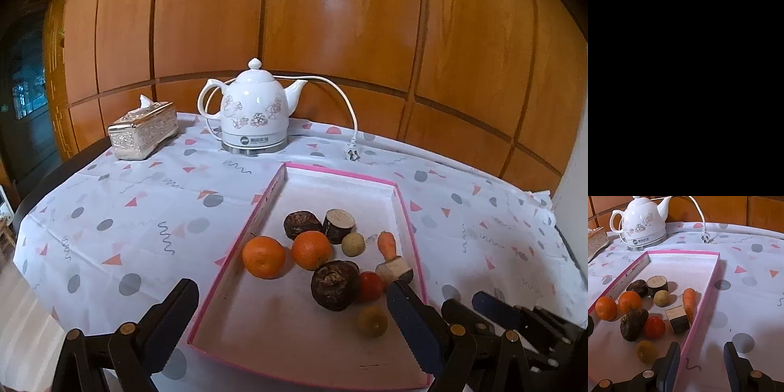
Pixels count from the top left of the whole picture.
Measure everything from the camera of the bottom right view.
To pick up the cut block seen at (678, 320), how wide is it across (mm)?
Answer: 24 millimeters
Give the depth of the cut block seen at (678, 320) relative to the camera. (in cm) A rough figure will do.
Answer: 18 centimeters
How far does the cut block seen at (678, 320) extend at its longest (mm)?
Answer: 36 millimeters
